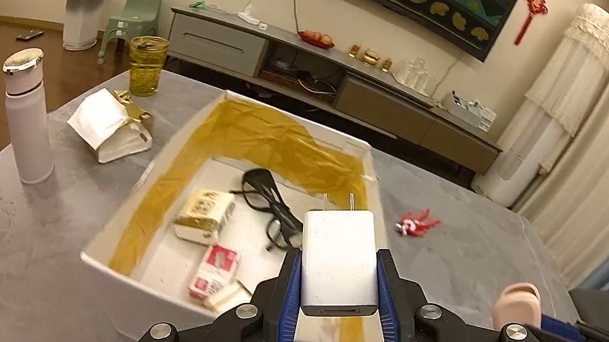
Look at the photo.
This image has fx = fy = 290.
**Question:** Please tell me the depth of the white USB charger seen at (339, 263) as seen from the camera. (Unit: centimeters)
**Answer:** 11.0

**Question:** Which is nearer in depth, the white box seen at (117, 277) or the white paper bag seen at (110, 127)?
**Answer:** white box

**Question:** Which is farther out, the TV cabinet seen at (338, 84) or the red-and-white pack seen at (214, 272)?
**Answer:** TV cabinet

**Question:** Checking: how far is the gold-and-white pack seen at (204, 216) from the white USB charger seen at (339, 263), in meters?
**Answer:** 0.244

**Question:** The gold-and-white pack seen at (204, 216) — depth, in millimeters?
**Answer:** 301

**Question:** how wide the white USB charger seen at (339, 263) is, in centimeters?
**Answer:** 2.9

